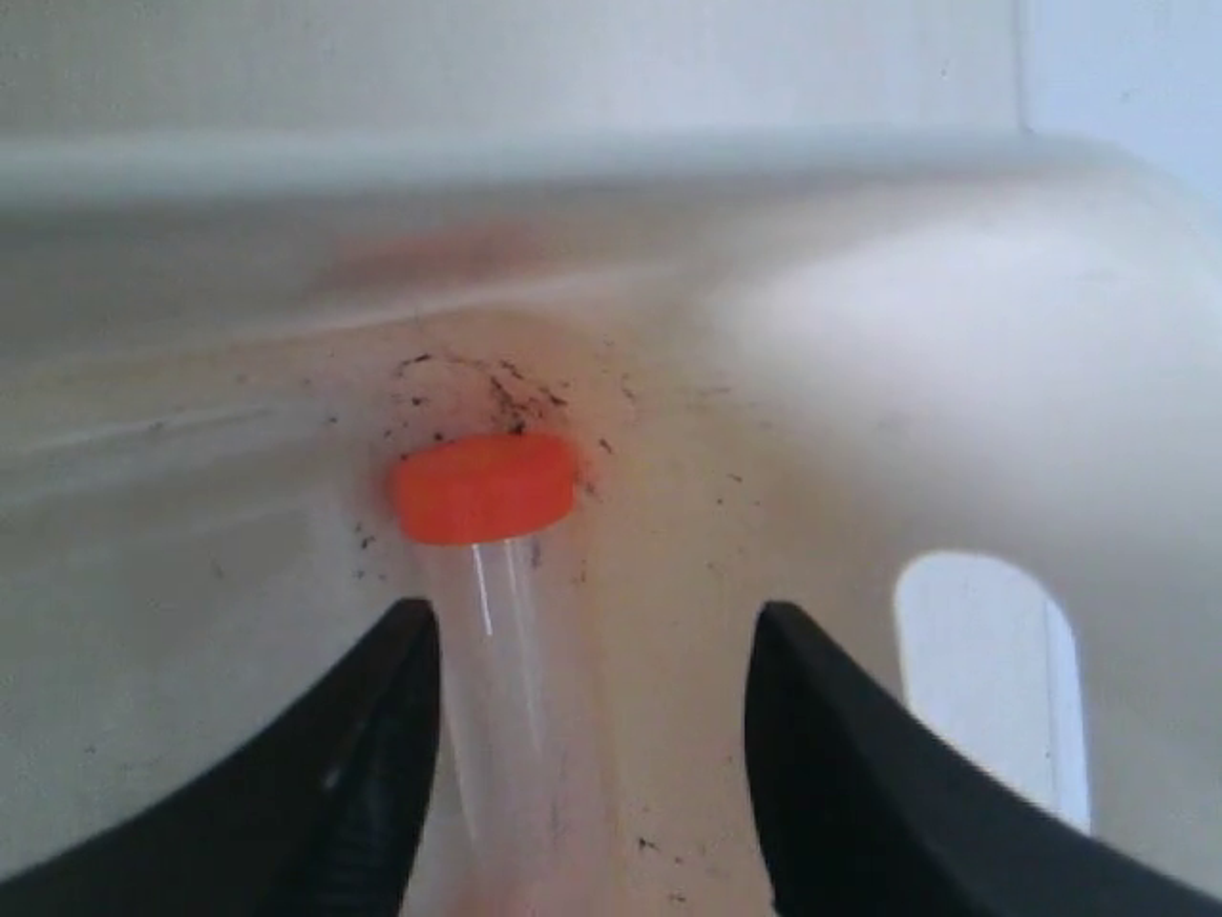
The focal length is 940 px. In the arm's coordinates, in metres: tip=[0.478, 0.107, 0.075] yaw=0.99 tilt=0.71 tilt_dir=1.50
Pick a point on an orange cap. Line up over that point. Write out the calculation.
Orange cap: pixel (482, 488)
Spot straight below the gripper: (361, 570)
Gap right in the picture ≈ 0.015 m
Gap up in the picture ≈ 0.017 m
Picture right, in the arm's axes = (cos(yaw), sin(yaw)) = (cos(0.99), sin(0.99)) = (0.549, 0.836)
Picture up, in the arm's axes = (-sin(yaw), cos(yaw)) = (-0.836, 0.549)
Move = gap right * picture right + gap up * picture up = 0.015 * (0.549, 0.836) + 0.017 * (-0.836, 0.549) = (-0.006, 0.022) m
Target = tip + move = (0.478, 0.107) + (-0.006, 0.022) = (0.472, 0.129) m
Length of the move = sqrt((-0.006)^2 + 0.022^2) = 0.023 m
Lined up before moving (within 0.02 m)? 0.023 >= 0.02, so no
